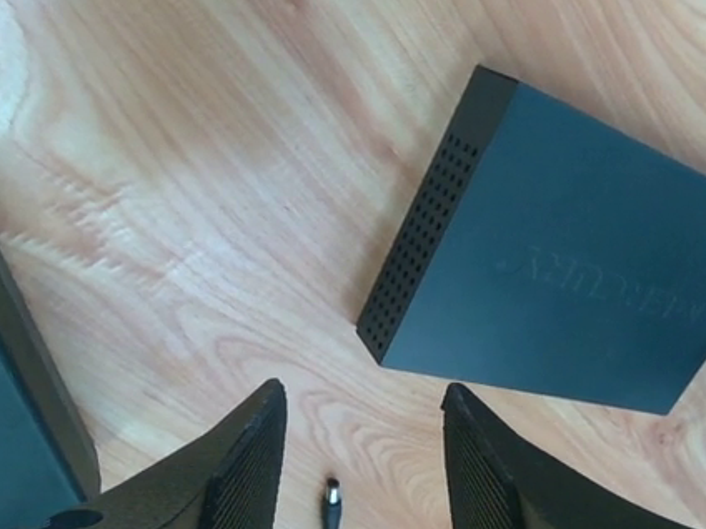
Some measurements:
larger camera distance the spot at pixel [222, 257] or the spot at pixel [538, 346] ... The spot at pixel [538, 346]
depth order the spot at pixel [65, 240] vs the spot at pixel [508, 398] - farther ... The spot at pixel [508, 398]
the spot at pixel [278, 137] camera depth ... 19.5 cm
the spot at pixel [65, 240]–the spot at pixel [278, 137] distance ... 6.8 cm
